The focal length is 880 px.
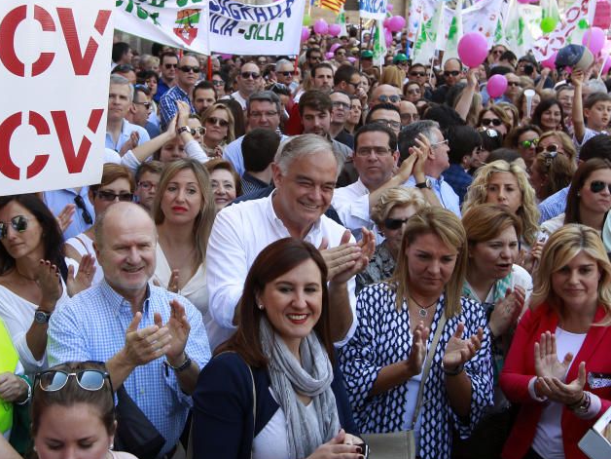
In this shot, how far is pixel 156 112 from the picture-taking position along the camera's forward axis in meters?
9.32

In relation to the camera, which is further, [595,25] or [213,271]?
[595,25]

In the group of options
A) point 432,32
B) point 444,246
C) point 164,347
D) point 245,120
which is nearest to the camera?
point 164,347

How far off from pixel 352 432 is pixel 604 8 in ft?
49.4

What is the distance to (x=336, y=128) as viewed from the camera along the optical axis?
25.1 feet

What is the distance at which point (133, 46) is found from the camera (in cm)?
1519

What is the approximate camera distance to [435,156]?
5.80m

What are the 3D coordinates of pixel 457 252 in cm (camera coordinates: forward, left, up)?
(370, -63, -10)

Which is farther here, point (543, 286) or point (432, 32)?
point (432, 32)

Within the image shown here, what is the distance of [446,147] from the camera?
5.88 m

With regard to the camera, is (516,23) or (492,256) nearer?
(492,256)

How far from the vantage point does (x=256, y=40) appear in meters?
10.3

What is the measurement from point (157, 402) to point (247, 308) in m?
0.61

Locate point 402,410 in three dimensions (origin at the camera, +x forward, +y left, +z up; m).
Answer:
(3.59, -0.39, -0.72)

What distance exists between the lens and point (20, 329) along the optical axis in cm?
360

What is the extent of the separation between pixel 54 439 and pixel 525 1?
676 inches

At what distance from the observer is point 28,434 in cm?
305

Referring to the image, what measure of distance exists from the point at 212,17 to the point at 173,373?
7.38m

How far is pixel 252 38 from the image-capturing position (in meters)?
10.3

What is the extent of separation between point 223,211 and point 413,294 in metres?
0.89

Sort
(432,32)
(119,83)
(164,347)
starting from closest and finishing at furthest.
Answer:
1. (164,347)
2. (119,83)
3. (432,32)

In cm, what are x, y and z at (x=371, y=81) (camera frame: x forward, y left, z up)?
(1314, -97, 219)

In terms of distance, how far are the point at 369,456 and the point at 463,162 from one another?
393cm
